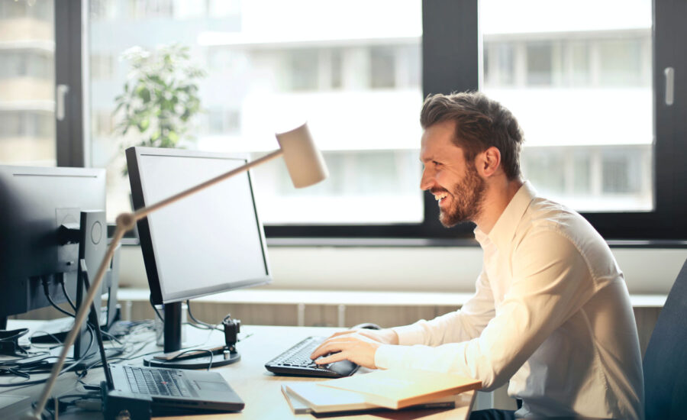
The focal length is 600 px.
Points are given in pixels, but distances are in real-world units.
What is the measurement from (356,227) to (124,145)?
124cm

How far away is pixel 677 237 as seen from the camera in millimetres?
2617

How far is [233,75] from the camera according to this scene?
2.96 m

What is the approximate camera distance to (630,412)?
128 centimetres

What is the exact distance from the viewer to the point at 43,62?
3092 millimetres

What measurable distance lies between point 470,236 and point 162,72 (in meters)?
1.65

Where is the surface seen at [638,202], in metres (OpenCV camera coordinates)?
(1.31, -0.03, 2.68)

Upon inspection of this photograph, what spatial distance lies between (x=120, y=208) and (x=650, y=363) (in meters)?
2.47

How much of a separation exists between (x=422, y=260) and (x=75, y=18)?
6.94 ft

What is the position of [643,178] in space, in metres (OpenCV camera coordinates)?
(1.34, -0.14, 2.68)

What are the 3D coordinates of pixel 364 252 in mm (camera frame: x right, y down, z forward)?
(94, 190, 2703)

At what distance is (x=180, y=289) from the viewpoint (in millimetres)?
1420

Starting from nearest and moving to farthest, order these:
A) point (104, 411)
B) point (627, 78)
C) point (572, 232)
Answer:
point (104, 411)
point (572, 232)
point (627, 78)

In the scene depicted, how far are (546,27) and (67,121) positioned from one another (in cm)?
237

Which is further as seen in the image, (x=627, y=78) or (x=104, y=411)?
(x=627, y=78)

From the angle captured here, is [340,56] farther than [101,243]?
Yes

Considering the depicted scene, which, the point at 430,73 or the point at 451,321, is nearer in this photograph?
the point at 451,321

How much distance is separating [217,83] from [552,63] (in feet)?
5.20

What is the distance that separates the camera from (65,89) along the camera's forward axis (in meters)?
3.04

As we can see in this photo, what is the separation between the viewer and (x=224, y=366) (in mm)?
1472

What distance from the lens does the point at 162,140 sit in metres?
2.79

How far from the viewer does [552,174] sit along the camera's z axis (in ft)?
9.00

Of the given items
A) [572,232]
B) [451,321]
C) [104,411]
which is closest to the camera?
[104,411]
